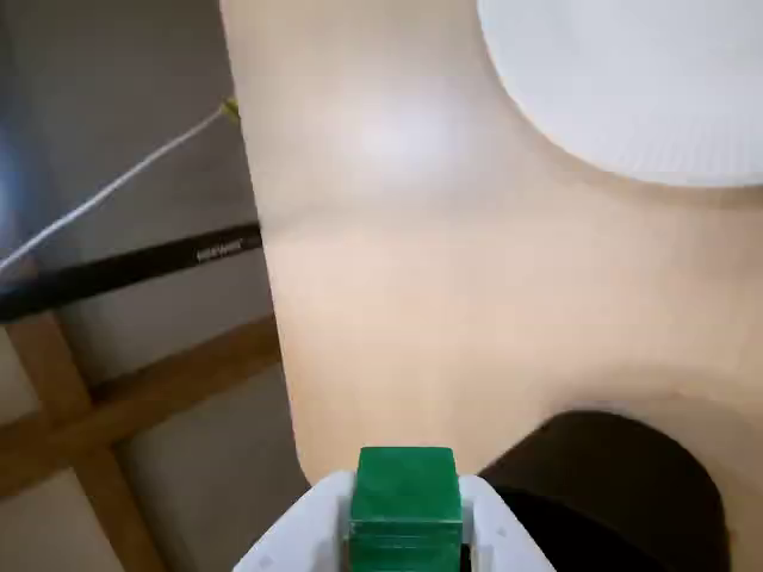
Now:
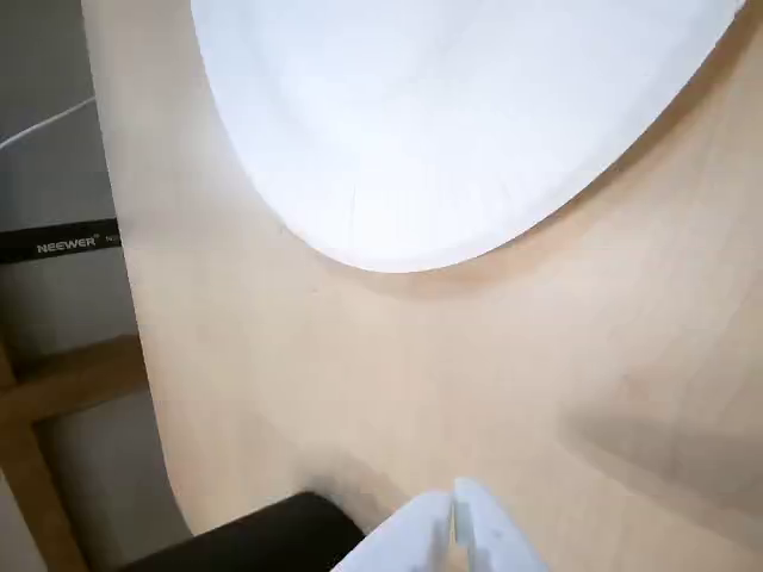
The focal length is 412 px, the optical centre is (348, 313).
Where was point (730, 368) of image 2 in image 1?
out of view
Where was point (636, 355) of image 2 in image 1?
out of view
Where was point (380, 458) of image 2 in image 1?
[722, 356]
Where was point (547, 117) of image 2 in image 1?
out of view
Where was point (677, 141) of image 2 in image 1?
out of view
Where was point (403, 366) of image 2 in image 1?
out of view
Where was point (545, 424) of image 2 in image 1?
out of view
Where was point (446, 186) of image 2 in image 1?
out of view
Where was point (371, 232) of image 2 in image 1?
out of view
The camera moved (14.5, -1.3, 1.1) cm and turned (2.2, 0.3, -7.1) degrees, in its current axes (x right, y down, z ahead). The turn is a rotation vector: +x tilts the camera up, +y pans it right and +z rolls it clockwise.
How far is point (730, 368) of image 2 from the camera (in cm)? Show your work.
Match in image 1: out of view, so can't triangulate
Depth by eye ≈ 8.2 cm
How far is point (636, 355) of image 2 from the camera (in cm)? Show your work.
Match in image 1: out of view, so can't triangulate
Depth by eye ≈ 9.4 cm
